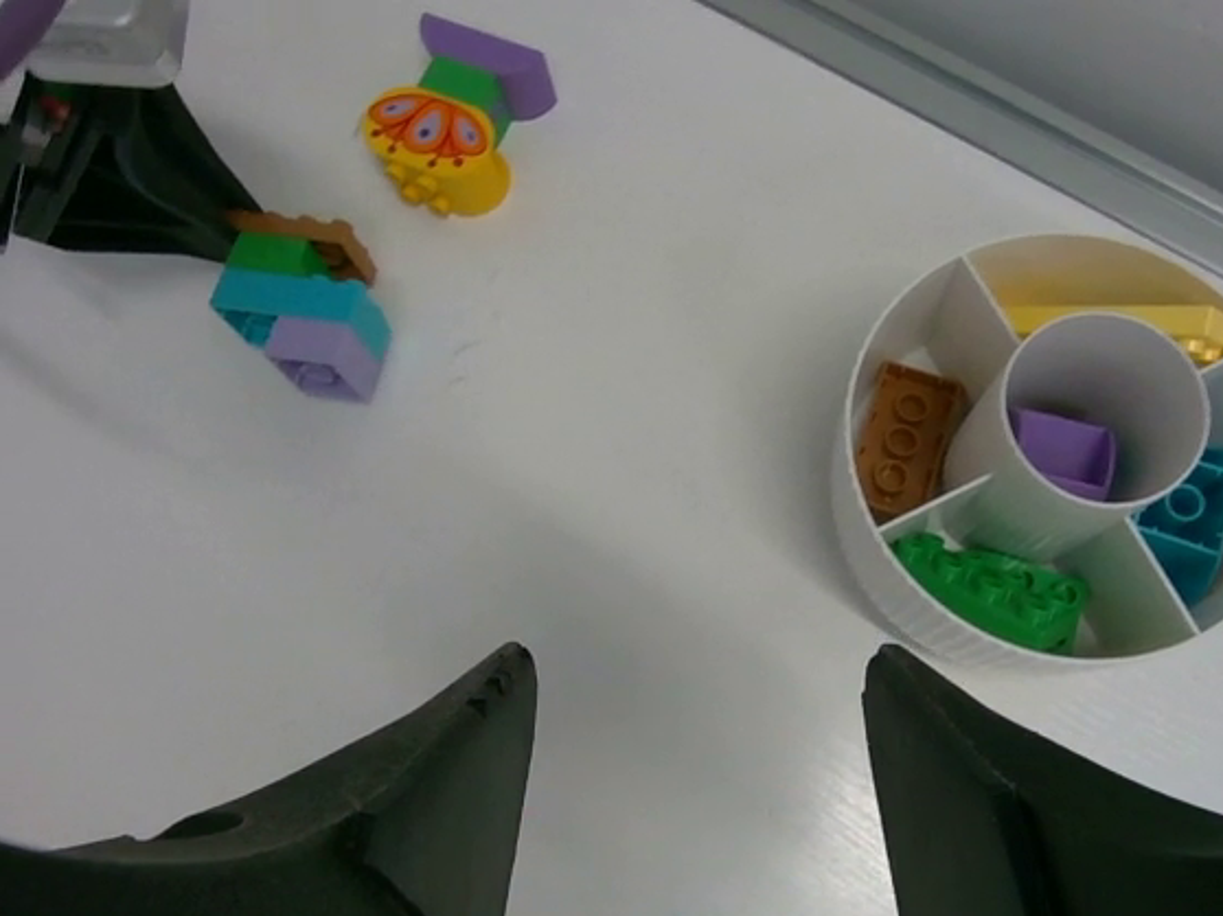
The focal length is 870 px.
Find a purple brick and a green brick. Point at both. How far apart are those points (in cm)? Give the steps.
Purple brick: at (321, 356), depth ≈ 35.1 cm
Green brick: at (272, 253), depth ≈ 36.5 cm
Offset in the image plane ≈ 5.5 cm
Depth offset = 36.5 − 35.1 = 1.4 cm
Distance = √(offset in the image plane² + depth offset²) = √(5.5² + 1.4²) = 5.7 cm
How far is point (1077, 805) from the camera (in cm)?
7.8
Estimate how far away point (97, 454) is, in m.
0.390
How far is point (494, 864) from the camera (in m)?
0.118
